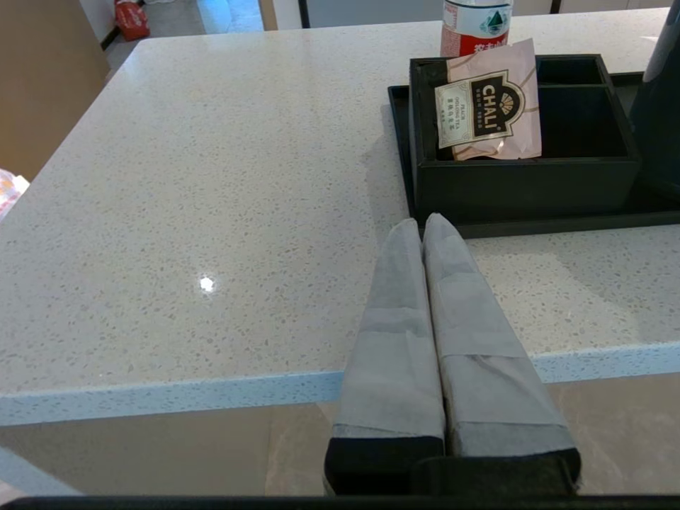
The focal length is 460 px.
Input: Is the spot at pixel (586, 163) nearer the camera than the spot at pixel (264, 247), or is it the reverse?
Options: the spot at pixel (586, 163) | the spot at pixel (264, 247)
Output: the spot at pixel (586, 163)
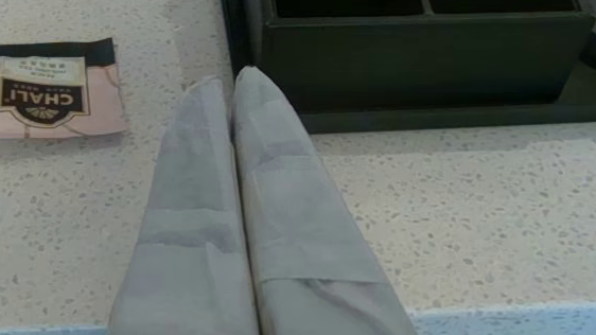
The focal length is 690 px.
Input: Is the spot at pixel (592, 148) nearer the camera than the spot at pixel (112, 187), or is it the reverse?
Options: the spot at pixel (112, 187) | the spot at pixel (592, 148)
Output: the spot at pixel (112, 187)
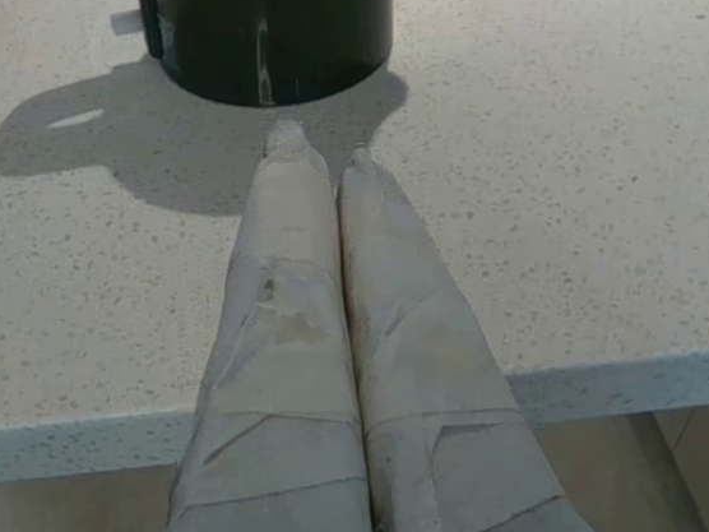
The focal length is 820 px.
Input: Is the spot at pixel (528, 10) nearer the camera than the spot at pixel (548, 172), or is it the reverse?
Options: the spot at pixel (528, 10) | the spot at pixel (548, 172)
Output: the spot at pixel (548, 172)
